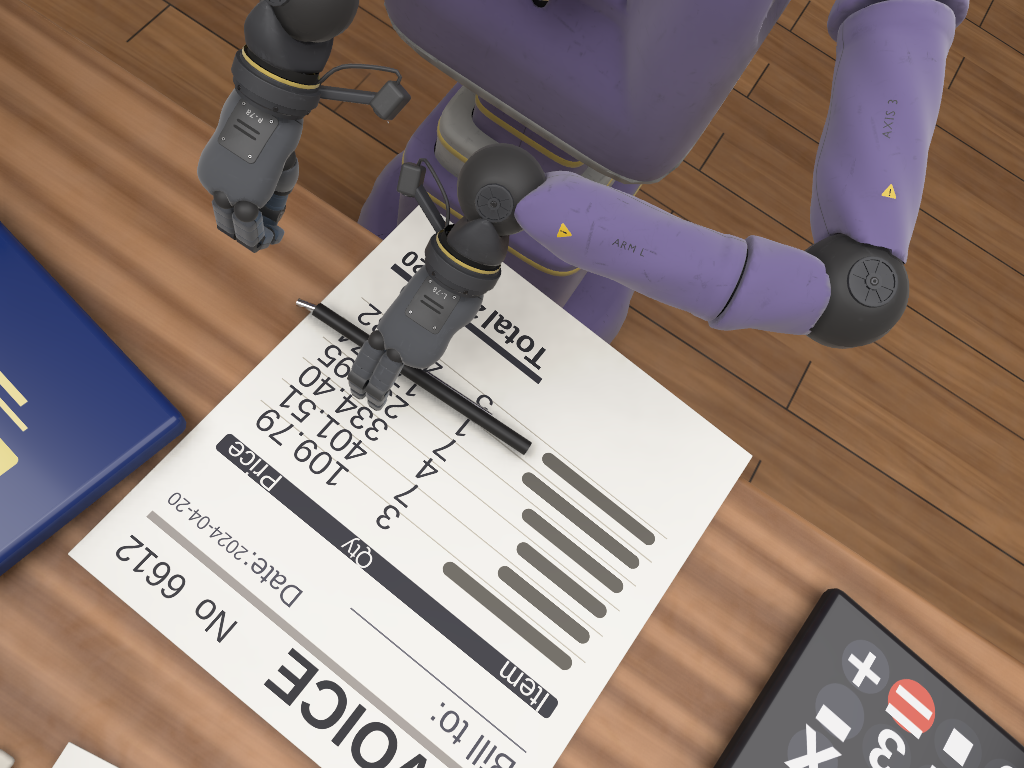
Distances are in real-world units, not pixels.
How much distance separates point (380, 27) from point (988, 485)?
5.713 ft

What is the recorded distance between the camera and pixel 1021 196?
6.911 ft

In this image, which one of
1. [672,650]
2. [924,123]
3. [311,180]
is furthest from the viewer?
[311,180]

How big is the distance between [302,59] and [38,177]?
416 mm

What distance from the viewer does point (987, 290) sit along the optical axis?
198.1 centimetres

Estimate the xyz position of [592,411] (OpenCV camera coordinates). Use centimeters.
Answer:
(8.5, 2.9, 85.6)

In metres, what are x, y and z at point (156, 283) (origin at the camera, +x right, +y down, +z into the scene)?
(-0.360, -0.102, 0.816)

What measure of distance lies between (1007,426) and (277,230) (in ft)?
5.889

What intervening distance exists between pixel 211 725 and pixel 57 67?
27.71 inches

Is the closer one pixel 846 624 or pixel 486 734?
pixel 486 734

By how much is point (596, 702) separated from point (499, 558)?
162 mm

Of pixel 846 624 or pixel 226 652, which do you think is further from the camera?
pixel 846 624

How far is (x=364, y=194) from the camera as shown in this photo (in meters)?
1.745

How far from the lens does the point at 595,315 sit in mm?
1526

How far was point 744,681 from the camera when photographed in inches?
31.26

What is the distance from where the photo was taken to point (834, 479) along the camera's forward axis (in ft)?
5.674

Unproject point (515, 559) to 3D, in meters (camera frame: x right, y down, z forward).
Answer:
(0.003, 0.172, 0.789)

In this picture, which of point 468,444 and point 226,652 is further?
point 468,444

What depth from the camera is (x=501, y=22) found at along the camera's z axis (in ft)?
2.770

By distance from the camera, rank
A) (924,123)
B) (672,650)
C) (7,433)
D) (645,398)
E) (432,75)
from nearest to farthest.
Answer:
(924,123) < (7,433) < (672,650) < (645,398) < (432,75)

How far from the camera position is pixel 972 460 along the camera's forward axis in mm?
1810

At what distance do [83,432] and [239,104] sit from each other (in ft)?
1.085

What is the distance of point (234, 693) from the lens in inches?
27.71
